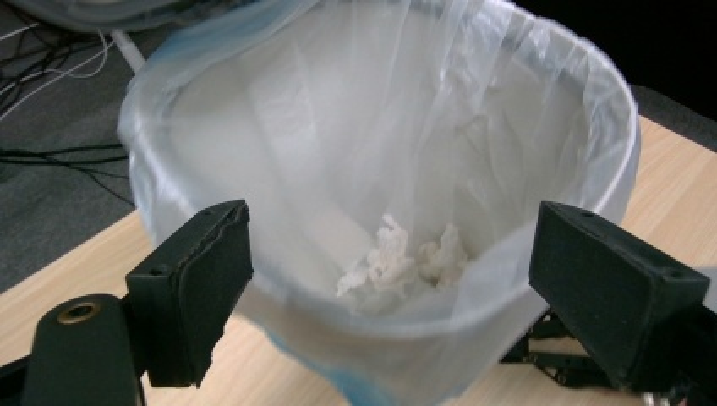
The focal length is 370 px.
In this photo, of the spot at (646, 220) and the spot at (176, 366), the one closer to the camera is the spot at (176, 366).
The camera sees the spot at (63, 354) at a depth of 54 mm.
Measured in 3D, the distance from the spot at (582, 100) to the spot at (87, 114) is 1752 mm.
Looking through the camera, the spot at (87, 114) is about 1434 mm away.
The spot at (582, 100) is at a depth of 170 mm.
